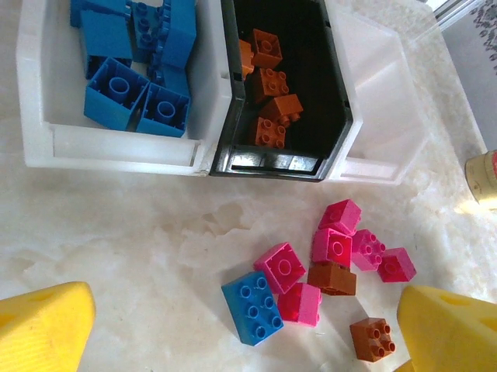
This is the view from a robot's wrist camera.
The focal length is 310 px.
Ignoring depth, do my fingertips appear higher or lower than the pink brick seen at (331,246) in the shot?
lower
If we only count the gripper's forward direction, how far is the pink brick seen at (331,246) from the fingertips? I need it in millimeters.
~169 mm
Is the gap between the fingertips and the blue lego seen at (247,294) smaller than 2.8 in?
no
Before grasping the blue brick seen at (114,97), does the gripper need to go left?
yes
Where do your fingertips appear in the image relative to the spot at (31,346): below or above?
above
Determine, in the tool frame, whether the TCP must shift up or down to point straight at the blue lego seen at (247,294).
down
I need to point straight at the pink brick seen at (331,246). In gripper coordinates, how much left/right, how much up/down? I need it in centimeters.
8.2 cm right and 10.5 cm down
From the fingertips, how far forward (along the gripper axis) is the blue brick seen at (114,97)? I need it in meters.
~0.146 m
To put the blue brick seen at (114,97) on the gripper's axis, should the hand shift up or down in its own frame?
up
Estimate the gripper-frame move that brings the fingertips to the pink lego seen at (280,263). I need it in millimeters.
30 mm right, 98 mm down and 135 mm forward
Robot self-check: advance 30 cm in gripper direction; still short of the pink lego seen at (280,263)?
no
